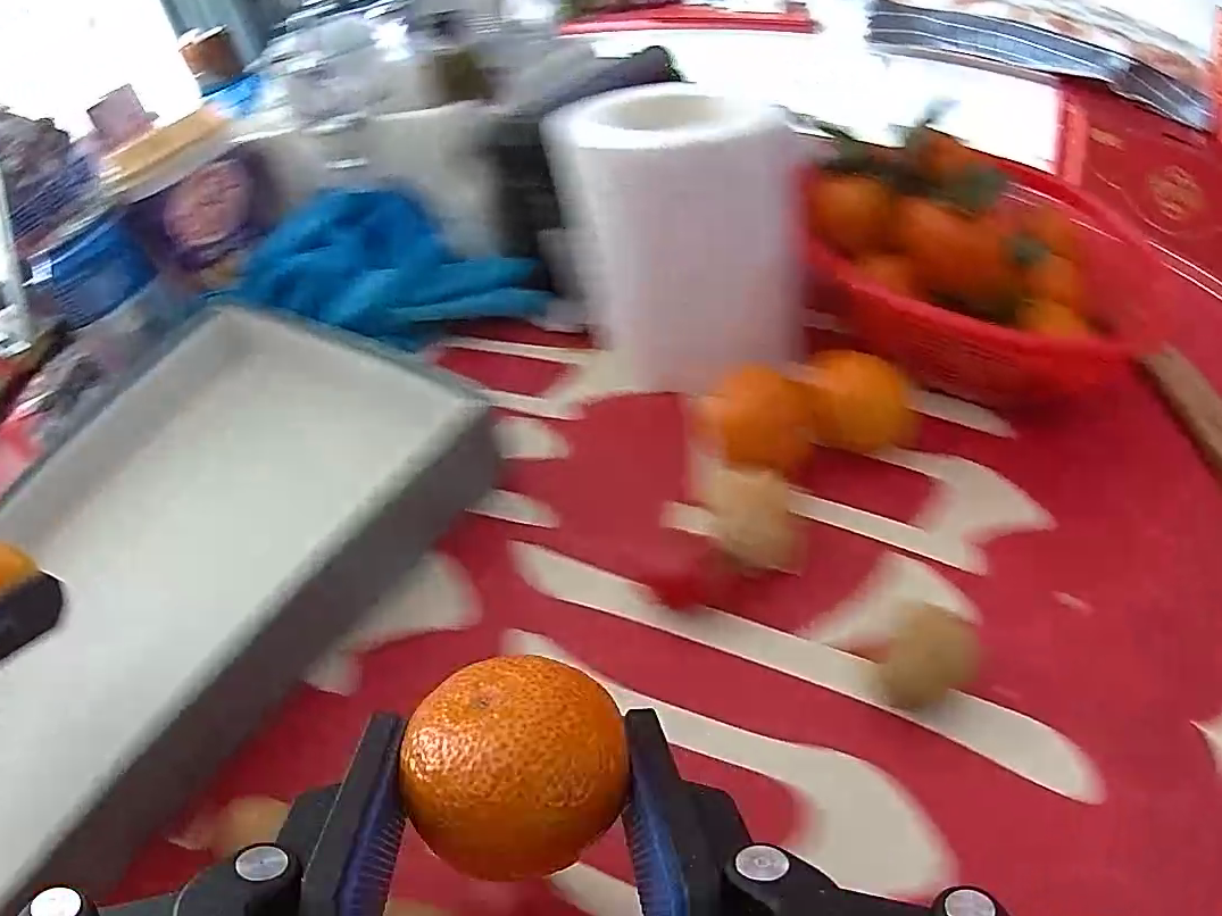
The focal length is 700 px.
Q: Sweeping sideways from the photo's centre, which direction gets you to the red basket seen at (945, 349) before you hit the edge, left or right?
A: right
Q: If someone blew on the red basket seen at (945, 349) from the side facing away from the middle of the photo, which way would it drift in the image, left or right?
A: left
